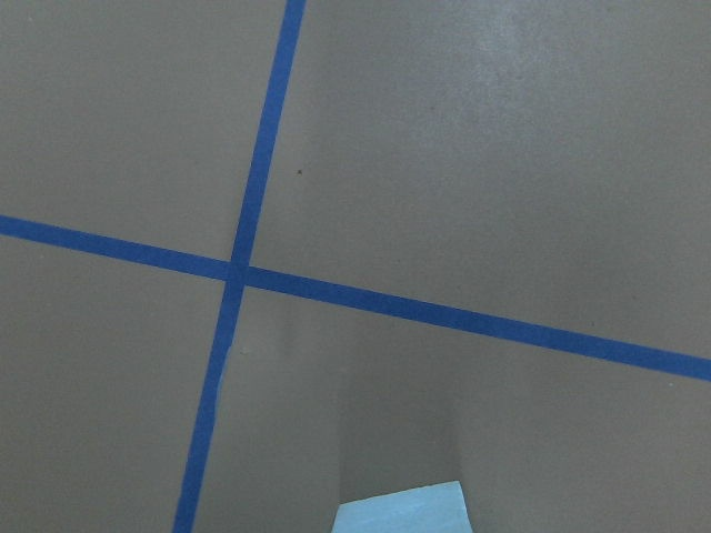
> What's the distance from my viewpoint to the spot at pixel (97,453)?
about 26.1 cm
> Could you check if the spot at pixel (94,318) is closer to the camera than 20 cm? Yes or no?
no
> How far does the camera sit from the spot at pixel (358,109)?
about 25.9 cm
> Depth of the spot at pixel (703,100) from the viewer?
about 24.4 cm
> Determine the distance from the spot at pixel (306,117) to the spot at pixel (129,281).
about 12.4 cm
